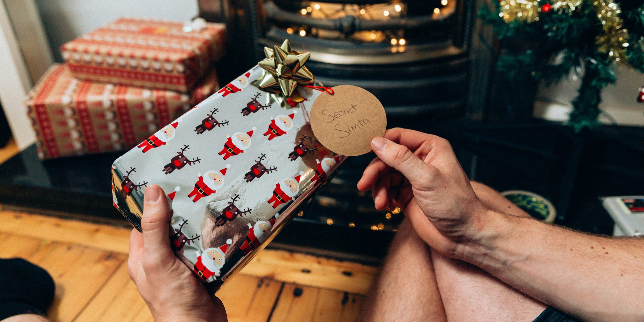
Q1. Estimate the distance that separates the round kraft paper gift tag at (348, 120) and the wrapped gift at (232, 167). [cm]
A1. 11 cm

Q2. Estimate the distance that separates the gold gift bow at (284, 73) and the point at (252, 108). [cm]
A2. 4 cm

Q3. Estimate the distance that separates the point at (168, 147) and the point at (506, 227). [cm]
A3. 29 cm

Q4. What's the camera depth reading for the wrapped gift at (232, 167) (cm)?
A4. 38 cm

Q5. Depth of the point at (252, 108) from the viewer (cm)?
A5. 41 cm

